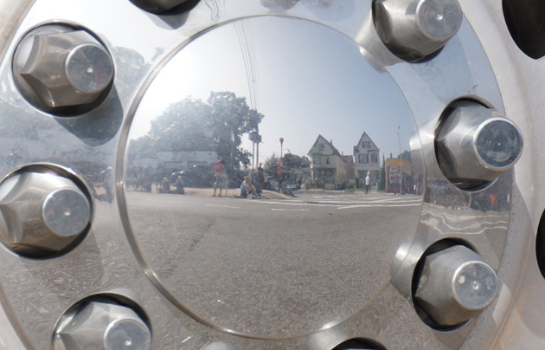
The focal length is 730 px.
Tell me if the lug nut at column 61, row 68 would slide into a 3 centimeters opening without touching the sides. Nope.
